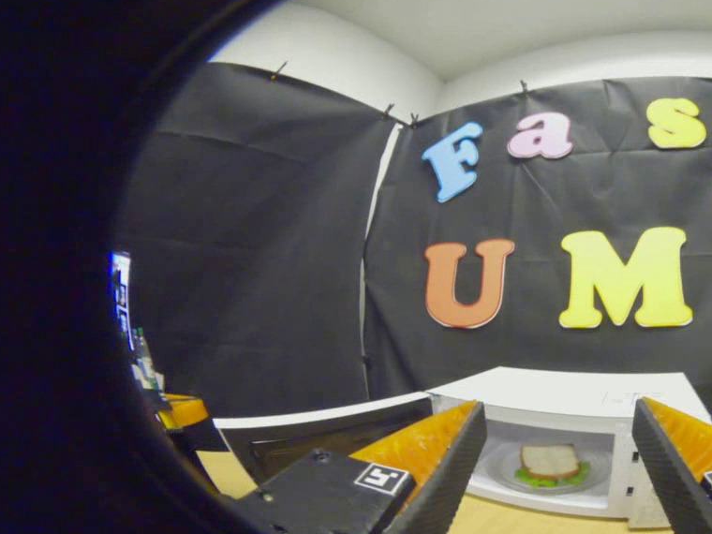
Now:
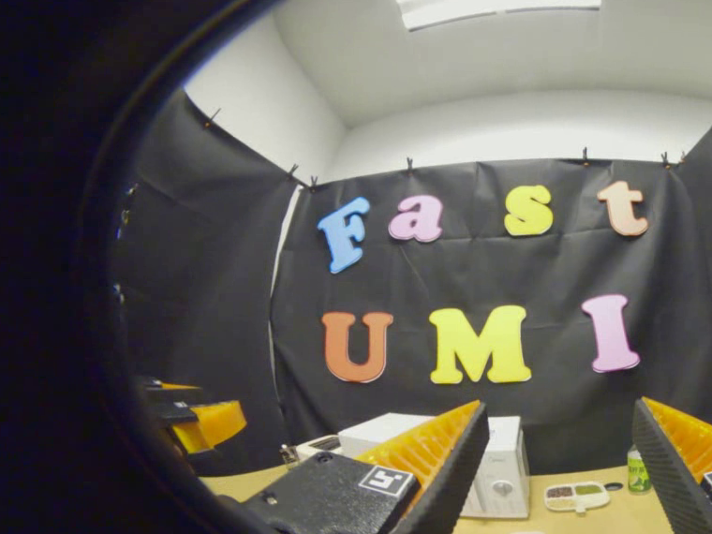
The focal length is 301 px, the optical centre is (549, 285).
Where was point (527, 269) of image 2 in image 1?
[683, 185]
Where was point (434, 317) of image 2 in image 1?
[567, 242]
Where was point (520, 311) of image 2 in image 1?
[678, 234]
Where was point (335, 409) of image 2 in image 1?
[430, 363]
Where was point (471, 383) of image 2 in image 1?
[613, 327]
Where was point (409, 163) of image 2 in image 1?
[524, 86]
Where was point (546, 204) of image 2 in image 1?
[695, 117]
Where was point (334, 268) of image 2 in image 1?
[443, 196]
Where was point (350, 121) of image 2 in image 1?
[445, 74]
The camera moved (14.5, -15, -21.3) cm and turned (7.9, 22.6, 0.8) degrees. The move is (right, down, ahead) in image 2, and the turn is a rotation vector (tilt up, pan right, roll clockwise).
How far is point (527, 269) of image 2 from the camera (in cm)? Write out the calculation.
In image 1: (683, 185)
Lens distortion: too large to triangulate
Depth ≈ 111.7 cm
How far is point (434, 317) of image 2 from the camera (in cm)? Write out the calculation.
In image 1: (567, 242)
Lens distortion: too large to triangulate
Depth ≈ 103.4 cm
